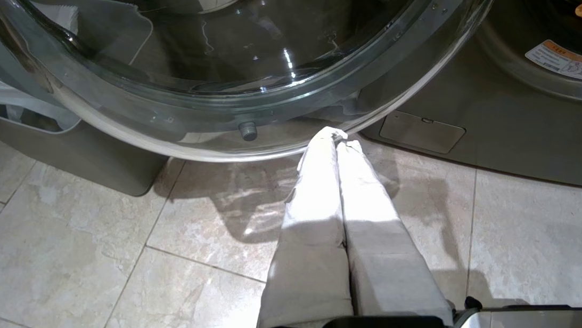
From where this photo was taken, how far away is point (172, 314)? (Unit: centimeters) roughly 69.8 centimeters
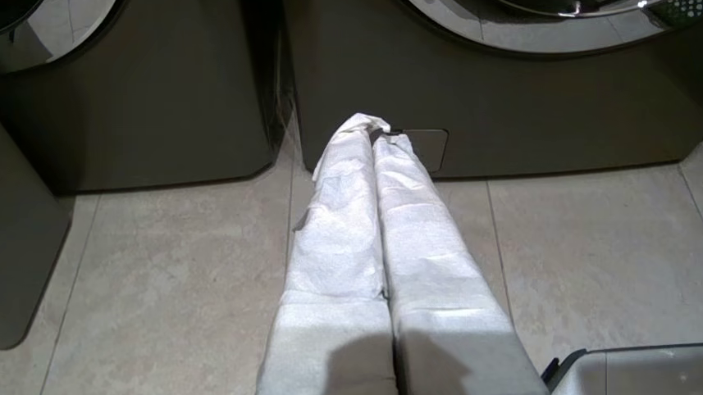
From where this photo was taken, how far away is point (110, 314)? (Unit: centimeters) roughly 82.0 centimeters
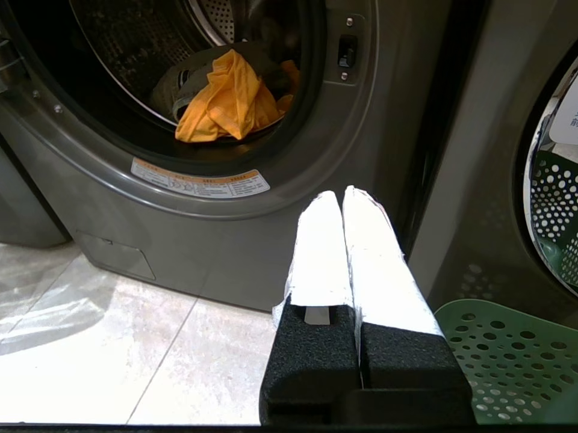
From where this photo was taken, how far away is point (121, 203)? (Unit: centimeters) roughly 69.6 centimeters
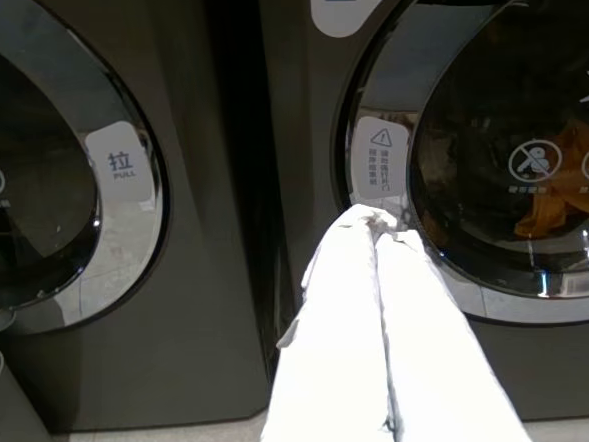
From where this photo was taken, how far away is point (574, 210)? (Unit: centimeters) roughly 73.8 centimeters
